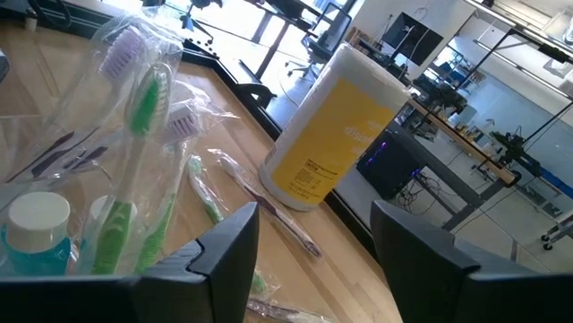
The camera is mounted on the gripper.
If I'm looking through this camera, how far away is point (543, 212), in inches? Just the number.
137.1
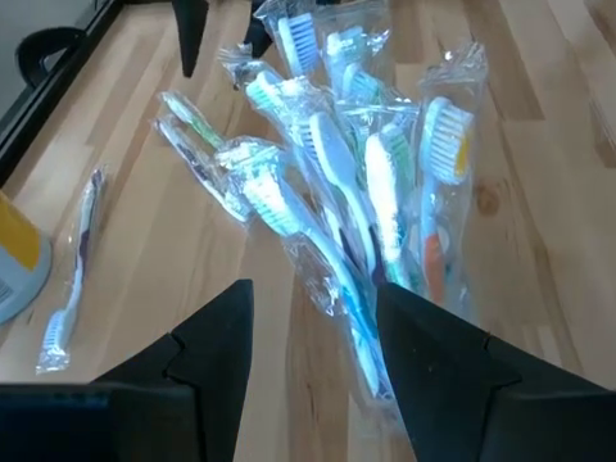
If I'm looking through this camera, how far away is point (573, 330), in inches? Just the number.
11.3
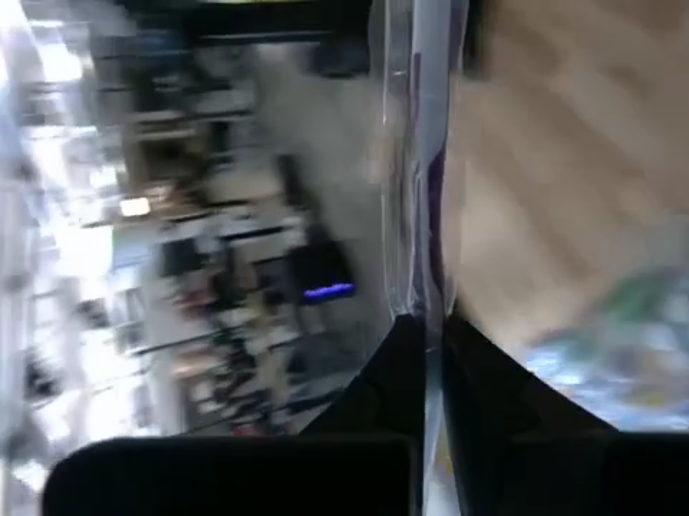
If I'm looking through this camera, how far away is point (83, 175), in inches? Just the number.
148.6
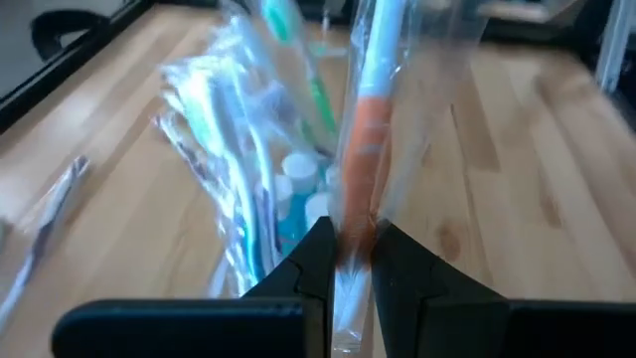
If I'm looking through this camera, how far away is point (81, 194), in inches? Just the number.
12.2
